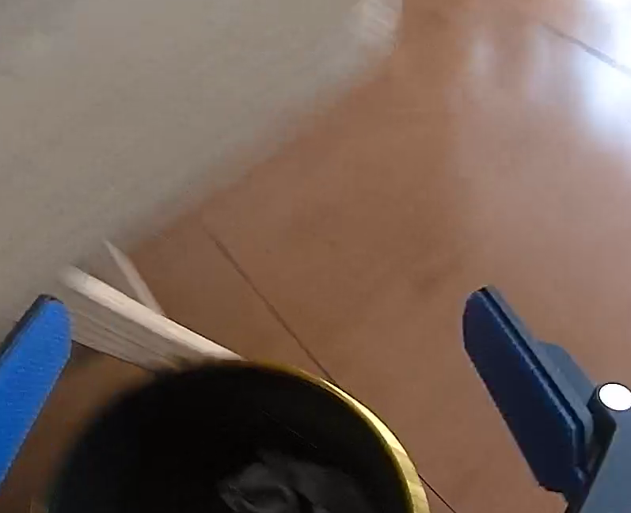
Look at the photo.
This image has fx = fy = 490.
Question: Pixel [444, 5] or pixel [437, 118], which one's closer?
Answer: Pixel [437, 118]

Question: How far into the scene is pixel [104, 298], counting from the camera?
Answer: 27.5 centimetres

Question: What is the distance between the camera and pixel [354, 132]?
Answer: 78.5 centimetres

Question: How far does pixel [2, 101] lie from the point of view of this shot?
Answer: 20.2 centimetres

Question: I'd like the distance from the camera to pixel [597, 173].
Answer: 68.4 centimetres

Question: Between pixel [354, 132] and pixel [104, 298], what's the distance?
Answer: 59.2 centimetres

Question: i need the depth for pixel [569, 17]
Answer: 91.0 centimetres

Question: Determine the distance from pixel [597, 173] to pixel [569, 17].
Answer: 48.6 centimetres

